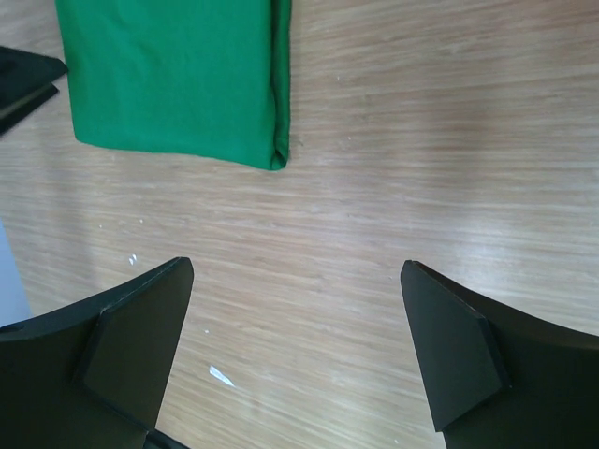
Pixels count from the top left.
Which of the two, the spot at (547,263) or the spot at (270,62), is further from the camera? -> the spot at (270,62)
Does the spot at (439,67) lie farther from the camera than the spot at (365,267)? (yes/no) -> no
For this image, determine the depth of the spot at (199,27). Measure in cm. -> 26.3 centimetres
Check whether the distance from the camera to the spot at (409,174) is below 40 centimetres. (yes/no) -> yes
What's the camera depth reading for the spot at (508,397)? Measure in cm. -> 7.3 centimetres
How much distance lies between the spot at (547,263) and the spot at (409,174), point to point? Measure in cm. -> 9.2 centimetres
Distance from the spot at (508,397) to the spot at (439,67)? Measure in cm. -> 18.2 centimetres
